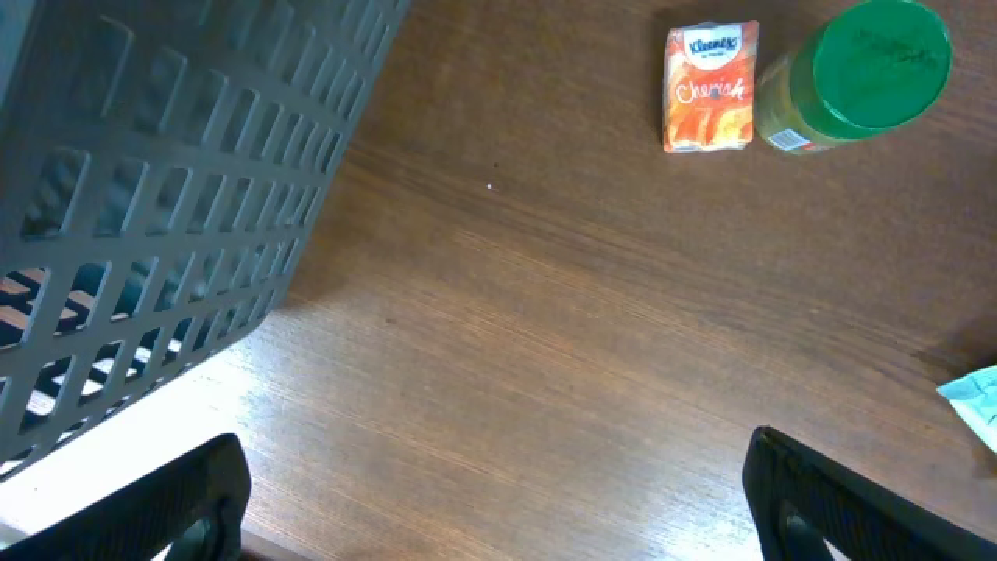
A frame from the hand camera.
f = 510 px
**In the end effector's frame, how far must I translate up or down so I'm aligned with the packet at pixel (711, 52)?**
up 0.063 m

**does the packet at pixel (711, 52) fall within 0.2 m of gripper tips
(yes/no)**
no

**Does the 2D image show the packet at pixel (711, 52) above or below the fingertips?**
above

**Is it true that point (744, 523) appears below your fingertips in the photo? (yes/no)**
yes

